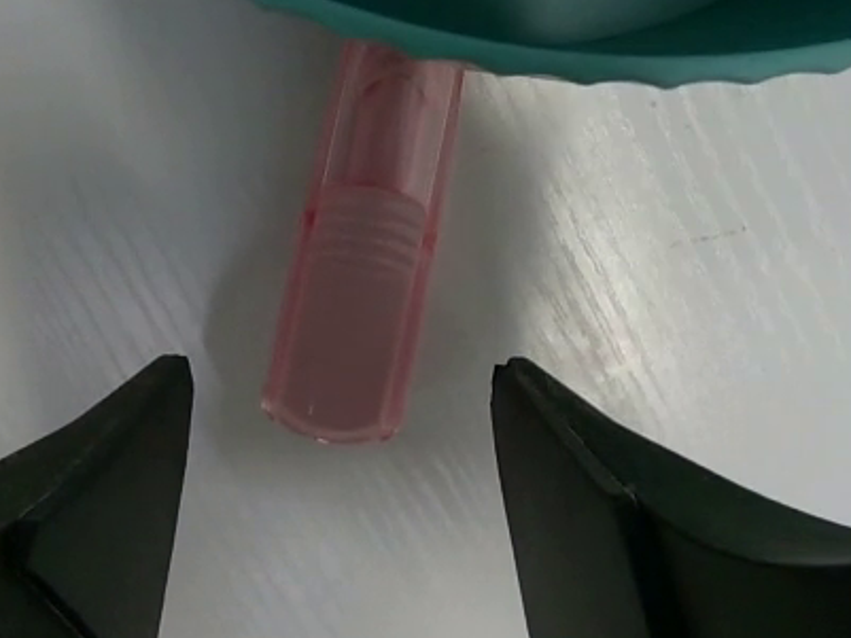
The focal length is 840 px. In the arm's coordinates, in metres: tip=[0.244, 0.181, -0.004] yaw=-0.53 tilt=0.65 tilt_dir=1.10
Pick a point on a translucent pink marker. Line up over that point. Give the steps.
Translucent pink marker: at (336, 388)
Where the gripper would land: (340, 373)
Error right in the picture ≈ -0.001 m
Error up in the picture ≈ -0.003 m
Picture right, in the arm's axes = (cos(yaw), sin(yaw)) = (cos(-0.53), sin(-0.53)) = (0.863, -0.506)
Picture up, in the arm's axes = (-sin(yaw), cos(yaw)) = (0.506, 0.863)
Move = error right · picture right + error up · picture up = -0.001 · (0.863, -0.506) + (-0.003) · (0.506, 0.863) = (-0.002, -0.002) m
Target = tip + move = (0.244, 0.181) + (-0.002, -0.002) = (0.242, 0.179) m
Length of the move = √((-0.002)² + (-0.002)²) = 0.003 m
Lined up already (within 0.02 m)? 0.003 < 0.02, so yes
